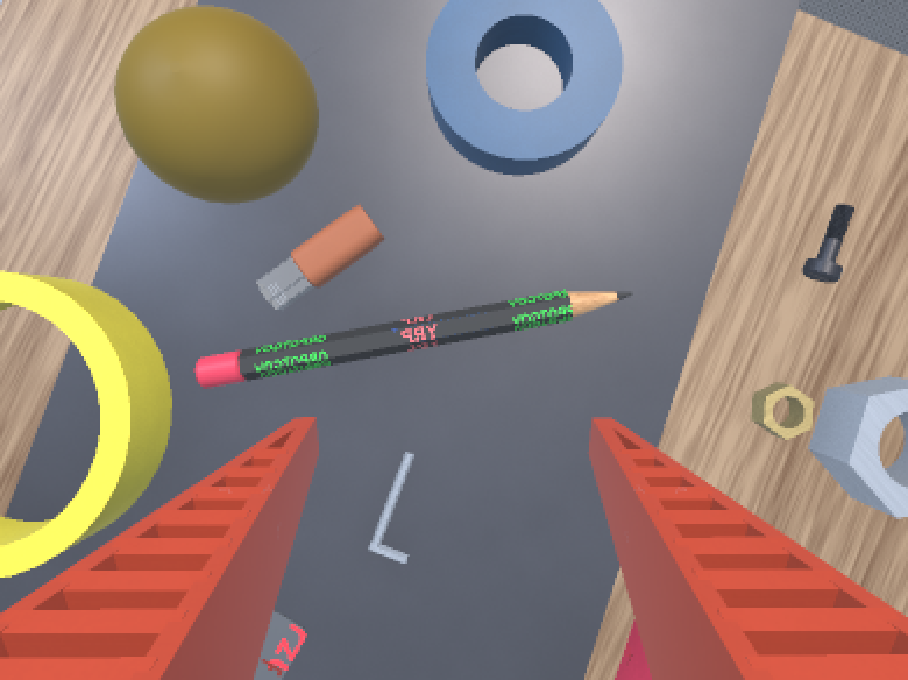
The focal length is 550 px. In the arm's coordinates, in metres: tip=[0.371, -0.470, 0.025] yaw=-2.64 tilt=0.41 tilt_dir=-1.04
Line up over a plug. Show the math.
Plug: pixel (322, 257)
Going straight down, the gripper lands at: (456, 401)
Error right in the picture ~ -0.045 m
Error up in the picture ~ 0.050 m
Picture right, in the arm's axes = (cos(yaw), sin(yaw)) = (cos(-2.64), sin(-2.64)) = (-0.877, -0.481)
Picture up, in the arm's axes = (-sin(yaw), cos(yaw)) = (0.481, -0.877)
Move = error right * picture right + error up * picture up = -0.045 * (-0.877, -0.481) + 0.050 * (0.481, -0.877) = (0.064, -0.022) m
Goal = tip + move = (0.371, -0.470) + (0.064, -0.022) = (0.435, -0.492) m
Distance to move = sqrt(0.064**2 + (-0.022)**2) = 0.068 m
Lined up before the move (within 0.02 m)? 0.068 >= 0.02, so no
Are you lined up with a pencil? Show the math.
Pencil: pixel (399, 336)
Going straight down, the gripper lands at: (456, 401)
Error right in the picture ~ -0.019 m
Error up in the picture ~ 0.023 m
Picture right, in the arm's axes = (cos(yaw), sin(yaw)) = (cos(-2.64), sin(-2.64)) = (-0.877, -0.481)
Picture up, in the arm's axes = (-sin(yaw), cos(yaw)) = (0.481, -0.877)
Move = error right * picture right + error up * picture up = -0.019 * (-0.877, -0.481) + 0.023 * (0.481, -0.877) = (0.028, -0.011) m
Goal = tip + move = (0.371, -0.470) + (0.028, -0.011) = (0.399, -0.481) m
Distance to move = sqrt(0.028**2 + (-0.011)**2) = 0.030 m
Lined up (within 0.02 m)? 0.030 >= 0.02, so no
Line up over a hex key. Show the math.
Hex key: pixel (389, 511)
Going straight down, the gripper lands at: (456, 401)
Error right in the picture ~ -0.023 m
Error up in the picture ~ -0.036 m
Picture right, in the arm's axes = (cos(yaw), sin(yaw)) = (cos(-2.64), sin(-2.64)) = (-0.877, -0.481)
Picture up, in the arm's axes = (-sin(yaw), cos(yaw)) = (0.481, -0.877)
Move = error right * picture right + error up * picture up = -0.023 * (-0.877, -0.481) + (-0.036) * (0.481, -0.877) = (0.003, 0.043) m
Goal = tip + move = (0.371, -0.470) + (0.003, 0.043) = (0.374, -0.427) m
Distance to move = sqrt(0.003**2 + 0.043**2) = 0.043 m
Lined up before the move (within 0.02 m)? 0.043 >= 0.02, so no
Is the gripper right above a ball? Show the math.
Ball: pixel (217, 103)
Going straight down, the gripper lands at: (456, 401)
Error right in the picture ~ -0.062 m
Error up in the picture ~ 0.084 m
Picture right, in the arm's axes = (cos(yaw), sin(yaw)) = (cos(-2.64), sin(-2.64)) = (-0.877, -0.481)
Picture up, in the arm's axes = (-sin(yaw), cos(yaw)) = (0.481, -0.877)
Move = error right * picture right + error up * picture up = -0.062 * (-0.877, -0.481) + 0.084 * (0.481, -0.877) = (0.095, -0.044) m
Goal = tip + move = (0.371, -0.470) + (0.095, -0.044) = (0.466, -0.514) m
Distance to move = sqrt(0.095**2 + (-0.044)**2) = 0.105 m
Lined up (within 0.02 m)? 0.105 >= 0.02, so no
